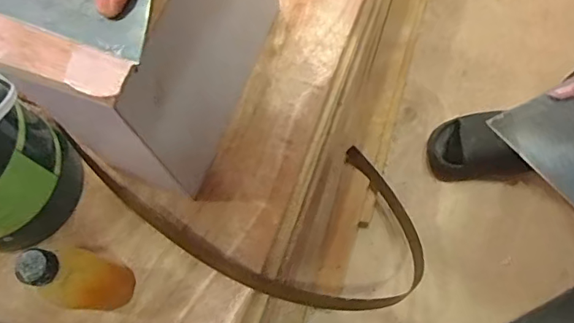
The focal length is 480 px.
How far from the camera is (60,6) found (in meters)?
0.288

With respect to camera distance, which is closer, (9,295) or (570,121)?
(570,121)

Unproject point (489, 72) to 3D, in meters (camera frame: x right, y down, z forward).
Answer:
(0.415, -0.183, 0.996)

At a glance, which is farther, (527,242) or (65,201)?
(527,242)

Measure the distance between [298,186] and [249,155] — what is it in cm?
7.4

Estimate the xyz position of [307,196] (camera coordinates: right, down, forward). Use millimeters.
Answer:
(27, 47, 636)

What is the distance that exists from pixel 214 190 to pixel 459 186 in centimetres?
53.3

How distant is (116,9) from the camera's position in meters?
0.277

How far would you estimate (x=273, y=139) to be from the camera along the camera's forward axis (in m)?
0.624

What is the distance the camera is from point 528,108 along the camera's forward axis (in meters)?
0.336

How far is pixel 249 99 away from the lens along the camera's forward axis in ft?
2.140

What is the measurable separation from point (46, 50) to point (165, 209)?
0.343 meters

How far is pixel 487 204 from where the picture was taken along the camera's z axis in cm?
91.4

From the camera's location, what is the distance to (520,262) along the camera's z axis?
86.6 cm

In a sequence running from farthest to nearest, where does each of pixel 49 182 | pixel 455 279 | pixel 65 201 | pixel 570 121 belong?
pixel 455 279 > pixel 65 201 > pixel 49 182 > pixel 570 121

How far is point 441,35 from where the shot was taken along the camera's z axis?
103.3 centimetres

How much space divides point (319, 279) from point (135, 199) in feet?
1.247

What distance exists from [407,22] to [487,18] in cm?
18.2

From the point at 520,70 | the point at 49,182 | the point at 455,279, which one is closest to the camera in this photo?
the point at 49,182

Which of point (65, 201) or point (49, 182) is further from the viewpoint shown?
point (65, 201)

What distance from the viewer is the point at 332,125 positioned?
68.0 cm

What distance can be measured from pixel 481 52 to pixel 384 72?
0.214 metres

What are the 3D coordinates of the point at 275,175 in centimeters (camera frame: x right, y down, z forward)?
(-1.5, 1.7, 60.5)
